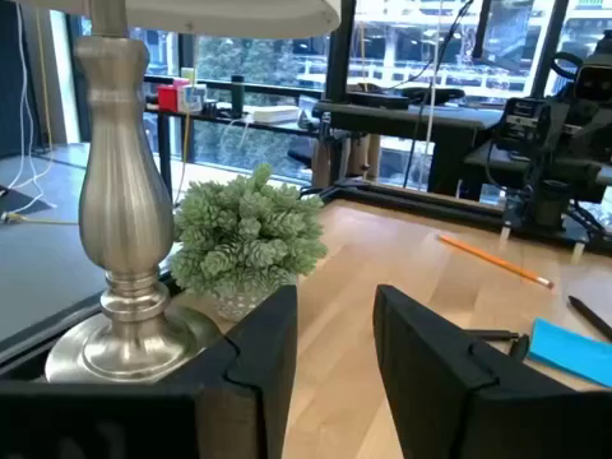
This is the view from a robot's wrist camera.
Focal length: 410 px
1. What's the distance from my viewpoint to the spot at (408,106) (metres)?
1.20 metres
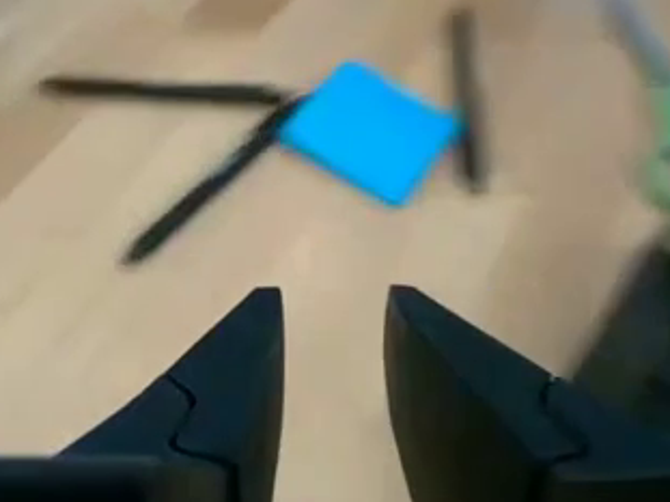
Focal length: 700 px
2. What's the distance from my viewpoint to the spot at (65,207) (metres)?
0.35 metres
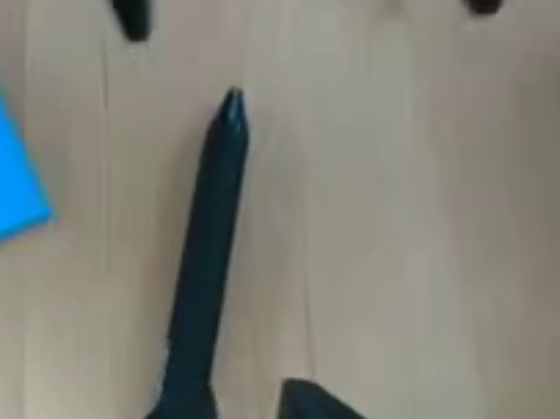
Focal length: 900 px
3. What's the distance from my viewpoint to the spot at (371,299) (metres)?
0.19 metres
